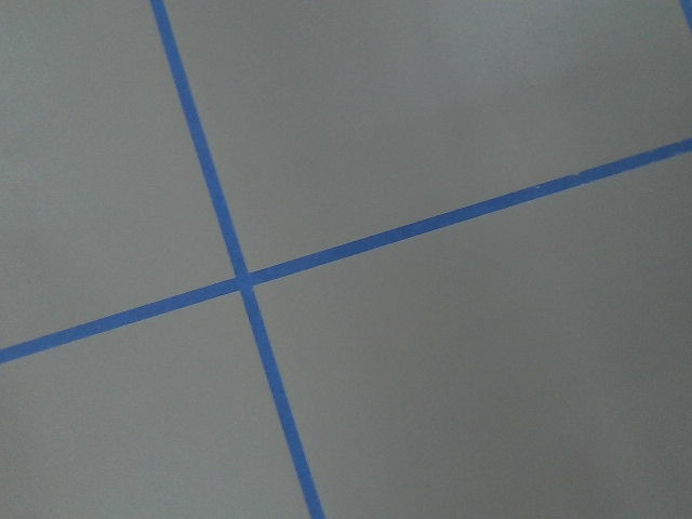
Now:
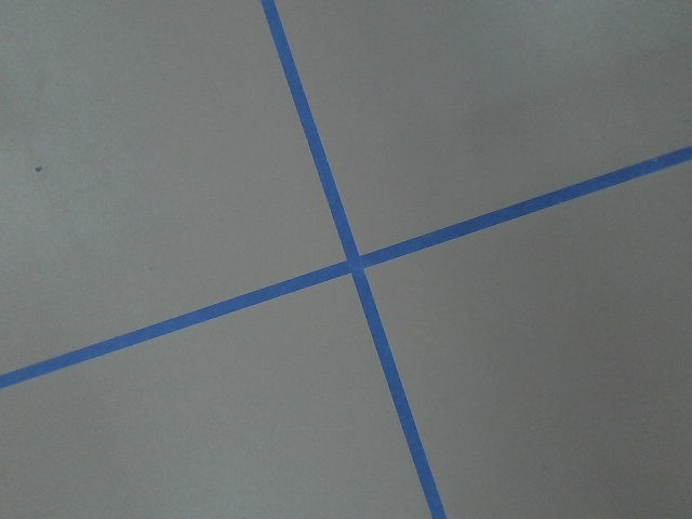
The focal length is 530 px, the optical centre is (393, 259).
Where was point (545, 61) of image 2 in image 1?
[438, 84]
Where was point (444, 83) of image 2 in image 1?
[338, 102]
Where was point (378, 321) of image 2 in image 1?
[266, 339]
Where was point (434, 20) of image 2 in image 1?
[329, 38]
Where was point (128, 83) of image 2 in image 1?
[8, 88]
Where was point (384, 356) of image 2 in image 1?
[271, 374]
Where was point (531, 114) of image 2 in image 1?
[423, 136]
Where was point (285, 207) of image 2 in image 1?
[173, 221]
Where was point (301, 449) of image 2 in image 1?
[183, 469]
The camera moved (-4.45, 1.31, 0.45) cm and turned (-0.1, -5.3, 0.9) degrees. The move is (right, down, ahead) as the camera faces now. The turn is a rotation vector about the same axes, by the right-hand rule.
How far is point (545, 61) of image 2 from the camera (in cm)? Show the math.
Same point in image 1: (438, 84)
Lens distortion: small
With the camera's turn undone = (438, 84) rotated by (0.1, 5.3, -0.9) degrees = (485, 80)
Parallax in x = 485 - 545 = -60 px
Pixels from centre = 485 - 393 = 92 px
Depth = (focal length · move right - pixels from centre · move ahead) / parallax = (530 · (-4.45) - 92 · 0.45) / (-60) = (-2358.5 - 41.4) / (-60) = -2399.9 / (-60) = 40.0 cm
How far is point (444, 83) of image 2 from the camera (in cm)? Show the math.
Same point in image 1: (338, 102)
Lens distortion: small
With the camera's turn undone = (338, 102) rotated by (0.1, 5.3, -0.9) degrees = (385, 102)
Parallax in x = 385 - 444 = -59 px
Pixels from centre = 385 - 393 = -8 px
Depth = (focal length · move right - pixels from centre · move ahead) / parallax = (530 · (-4.45) - (-8) · 0.45) / (-59) = (-2358.5 - (-3.6)) / (-59) = -2354.9 / (-59) = 39.9 cm
